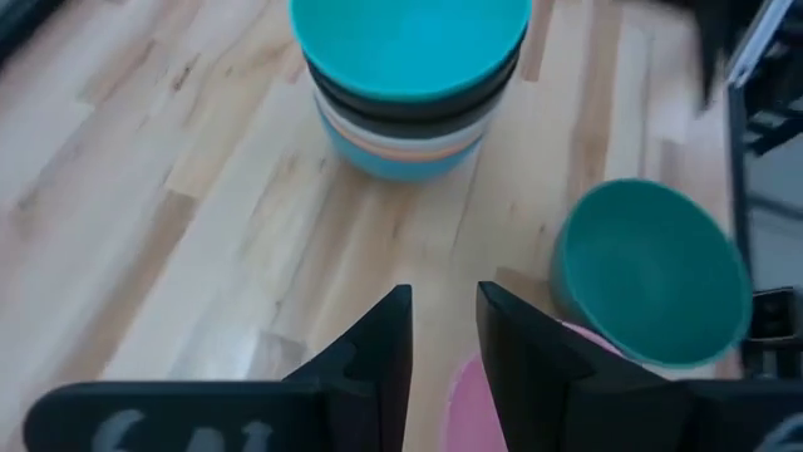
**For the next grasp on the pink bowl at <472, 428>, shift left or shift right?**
right

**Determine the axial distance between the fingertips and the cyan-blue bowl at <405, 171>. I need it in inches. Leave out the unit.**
8.2

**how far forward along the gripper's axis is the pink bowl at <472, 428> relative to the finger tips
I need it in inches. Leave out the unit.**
5.5

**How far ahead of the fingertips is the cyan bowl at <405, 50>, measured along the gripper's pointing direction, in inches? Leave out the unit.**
6.8

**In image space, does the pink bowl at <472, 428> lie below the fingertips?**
yes

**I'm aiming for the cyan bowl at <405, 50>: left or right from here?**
left

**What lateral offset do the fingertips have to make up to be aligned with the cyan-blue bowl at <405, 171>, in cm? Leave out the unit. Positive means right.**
-1.1

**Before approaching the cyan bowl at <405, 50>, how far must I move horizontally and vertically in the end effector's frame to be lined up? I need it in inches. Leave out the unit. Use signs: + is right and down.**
-0.4, -2.9

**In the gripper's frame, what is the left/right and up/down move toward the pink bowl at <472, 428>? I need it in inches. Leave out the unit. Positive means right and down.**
1.6, 7.4

